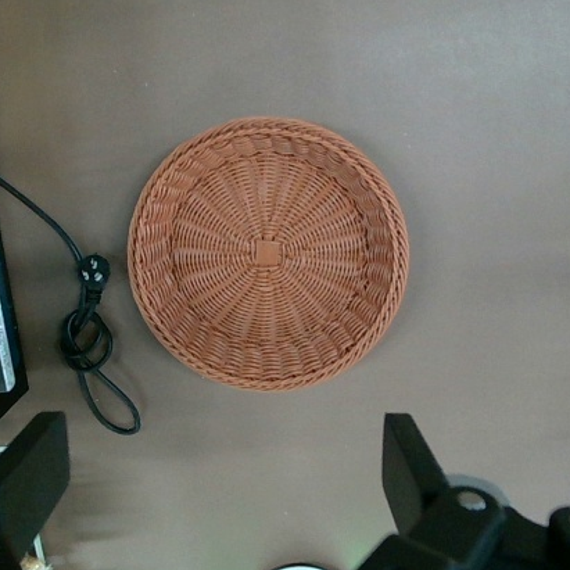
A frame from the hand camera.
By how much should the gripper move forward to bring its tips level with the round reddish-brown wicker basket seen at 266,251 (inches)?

17.1 in or so.

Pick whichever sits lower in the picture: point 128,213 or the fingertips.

In the picture, the fingertips appear lower than point 128,213.

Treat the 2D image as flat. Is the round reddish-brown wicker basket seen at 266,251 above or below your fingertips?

In the 2D image, the round reddish-brown wicker basket seen at 266,251 is above the fingertips.

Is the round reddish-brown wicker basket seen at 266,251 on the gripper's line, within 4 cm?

yes

